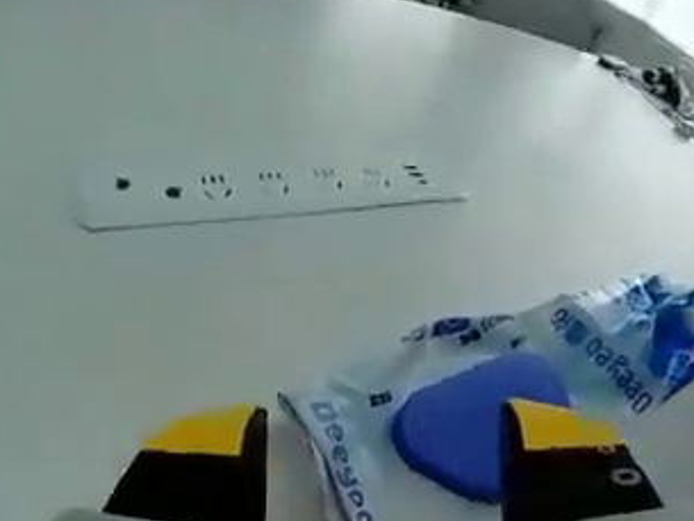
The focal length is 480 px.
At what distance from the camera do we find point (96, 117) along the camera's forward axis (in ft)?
1.030

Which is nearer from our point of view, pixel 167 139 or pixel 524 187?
pixel 167 139

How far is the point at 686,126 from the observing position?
0.998m

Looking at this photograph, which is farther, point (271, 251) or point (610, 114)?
point (610, 114)

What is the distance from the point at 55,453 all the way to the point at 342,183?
26.4 cm

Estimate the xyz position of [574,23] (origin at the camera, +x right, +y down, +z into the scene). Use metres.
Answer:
(1.252, -1.281, 2.194)

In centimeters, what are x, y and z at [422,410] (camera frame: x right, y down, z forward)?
(3.4, 7.2, 21.8)

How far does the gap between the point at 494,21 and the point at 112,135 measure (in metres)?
2.940

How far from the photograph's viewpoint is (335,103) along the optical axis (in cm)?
44.0

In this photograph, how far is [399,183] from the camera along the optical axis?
0.376m

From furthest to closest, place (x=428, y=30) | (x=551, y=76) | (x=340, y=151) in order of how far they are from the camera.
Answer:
(x=551, y=76), (x=428, y=30), (x=340, y=151)

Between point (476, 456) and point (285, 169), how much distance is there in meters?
0.233

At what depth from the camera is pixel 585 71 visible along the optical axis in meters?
1.016

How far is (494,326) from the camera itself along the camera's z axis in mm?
279

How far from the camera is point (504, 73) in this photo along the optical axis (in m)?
0.712

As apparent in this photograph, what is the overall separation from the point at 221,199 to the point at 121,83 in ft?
0.545

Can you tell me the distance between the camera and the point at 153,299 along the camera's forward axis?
23.1 cm
